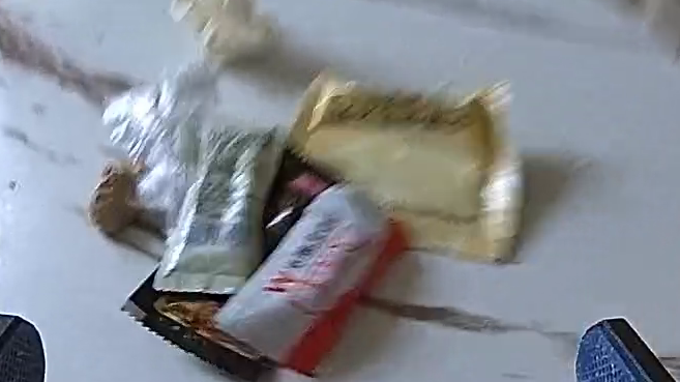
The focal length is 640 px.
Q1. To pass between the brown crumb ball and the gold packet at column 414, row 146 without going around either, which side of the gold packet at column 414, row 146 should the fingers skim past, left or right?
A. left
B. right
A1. A.

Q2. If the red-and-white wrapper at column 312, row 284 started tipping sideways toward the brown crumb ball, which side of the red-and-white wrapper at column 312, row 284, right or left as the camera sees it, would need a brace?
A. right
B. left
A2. B.

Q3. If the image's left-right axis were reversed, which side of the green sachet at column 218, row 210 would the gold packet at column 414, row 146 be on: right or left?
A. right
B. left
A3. B.

